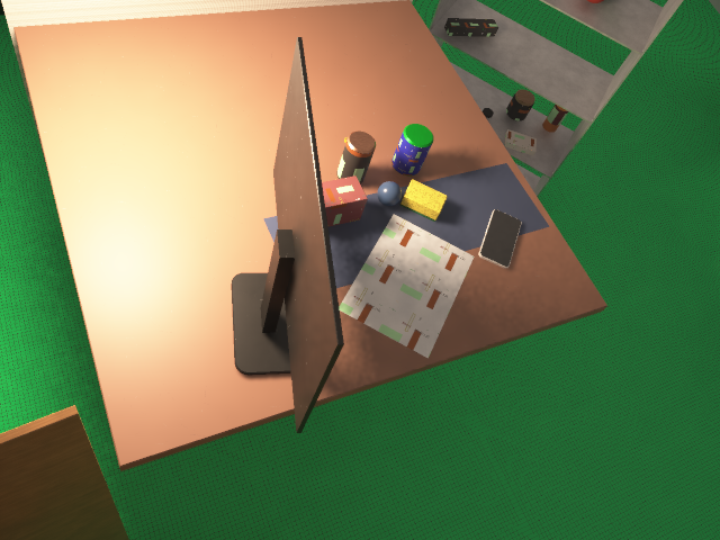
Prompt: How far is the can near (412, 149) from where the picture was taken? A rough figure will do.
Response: Looks like 1.5 metres.

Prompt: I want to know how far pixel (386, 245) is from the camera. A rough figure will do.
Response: I'd estimate 1.4 metres.

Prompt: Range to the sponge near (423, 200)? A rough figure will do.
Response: The sponge near (423, 200) sits about 1.5 metres away.

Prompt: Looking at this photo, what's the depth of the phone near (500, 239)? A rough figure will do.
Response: 1.5 metres or so.

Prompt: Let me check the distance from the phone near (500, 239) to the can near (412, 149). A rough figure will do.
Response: roughly 0.3 metres

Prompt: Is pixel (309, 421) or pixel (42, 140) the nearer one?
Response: It looks like pixel (42, 140) is nearer.

